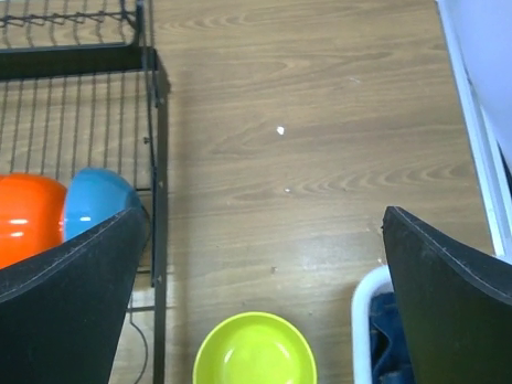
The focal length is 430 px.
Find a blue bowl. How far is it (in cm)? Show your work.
Pixel: (97, 192)
Opposite edges: (64, 210), (126, 181)
Span in pixels = √((126 − 64)² + (210 − 181)²) = 68 px
Real span ≈ 6.4 cm
Distance from the camera = focal length × real span ÷ span in pixels = 430 × 6.4 ÷ 68 = 40.5 cm
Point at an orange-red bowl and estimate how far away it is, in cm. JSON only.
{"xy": [12, 222], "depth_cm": 37.8}
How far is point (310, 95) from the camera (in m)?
0.538
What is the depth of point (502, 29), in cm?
52.1
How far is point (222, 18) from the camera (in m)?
0.575
